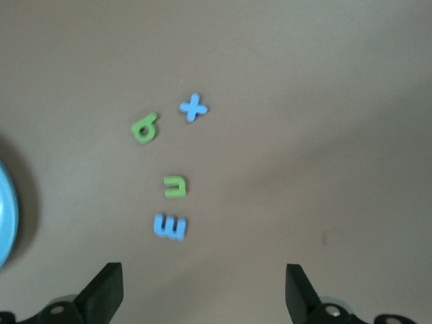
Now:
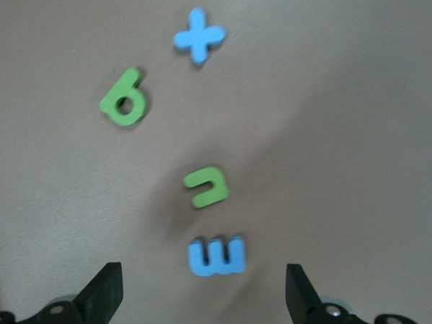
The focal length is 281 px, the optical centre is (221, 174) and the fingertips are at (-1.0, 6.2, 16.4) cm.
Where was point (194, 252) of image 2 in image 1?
[158, 220]
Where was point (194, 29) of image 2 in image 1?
[192, 103]
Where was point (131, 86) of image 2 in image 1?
[150, 122]
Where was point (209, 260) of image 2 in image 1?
[165, 227]
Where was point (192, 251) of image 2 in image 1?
[157, 219]
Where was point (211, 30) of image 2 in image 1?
[200, 106]
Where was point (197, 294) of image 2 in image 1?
[153, 245]
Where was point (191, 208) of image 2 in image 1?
[163, 196]
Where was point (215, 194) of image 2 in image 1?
[178, 192]
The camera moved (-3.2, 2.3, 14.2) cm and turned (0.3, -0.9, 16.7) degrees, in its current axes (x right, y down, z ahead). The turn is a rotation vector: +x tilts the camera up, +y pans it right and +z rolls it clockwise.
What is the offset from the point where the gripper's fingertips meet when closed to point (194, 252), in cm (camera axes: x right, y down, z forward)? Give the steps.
Same point in image 1: (158, 220)
Lens distortion: small, but there's too little parallax to triangulate reliably
Depth by eye ≈ 18.7 cm
Right of the camera = (x - centre x) × depth / focal length = (194 - 221) × 18.7 / 281 = -1.8 cm
Down from the camera = (y - centre y) × depth / focal length = (252 - 174) × 18.7 / 281 = 5.2 cm
Offset = (right, down, depth) - fingertips = (-1.8, 5.2, 18.7) - (-1.0, 6.2, 16.4) = (-0.8, -1.0, 2.3) cm
Between the fingers? no
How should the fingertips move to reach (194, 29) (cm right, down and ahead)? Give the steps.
Same point in image 1: (192, 103)
Lens distortion: small
With the camera's turn undone = (192, 103) rotated by (-0.3, 0.9, -16.7) degrees = (178, 115)
Parallax in y = 115 - 29 = 86 px
Pixels from centre = 115 - 174 = -59 px
Depth = (focal length × move down - pixels from centre × move ahead) / parallax = (281 × 2.3 - (-59) × 14.2) / 86 = (646.3 - (-837.8)) / 86 = 1484.1 / 86 = 17.3 cm
Right of the camera = (x - centre x) × depth / focal length = (194 - 221) × 17.3 / 281 = -1.7 cm
Down from the camera = (y - centre y) × depth / focal length = (29 - 174) × 17.3 / 281 = -8.9 cm
Offset = (right, down, depth) - fingertips = (-1.7, -8.9, 17.3) - (-1.0, 6.2, 16.4) = (-0.7, -15.1, 0.9) cm
Between the fingers? no
